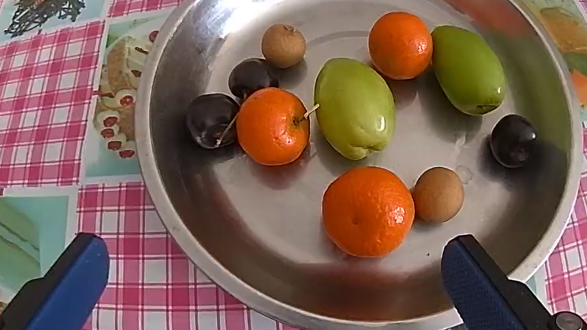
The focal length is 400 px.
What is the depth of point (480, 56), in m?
0.189
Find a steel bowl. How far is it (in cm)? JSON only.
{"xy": [248, 222], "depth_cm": 19.1}
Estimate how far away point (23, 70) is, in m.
0.255
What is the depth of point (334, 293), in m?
0.163
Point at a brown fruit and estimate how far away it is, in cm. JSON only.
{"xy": [436, 192], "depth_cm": 17.2}
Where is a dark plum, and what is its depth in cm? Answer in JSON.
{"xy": [211, 112], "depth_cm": 19.8}
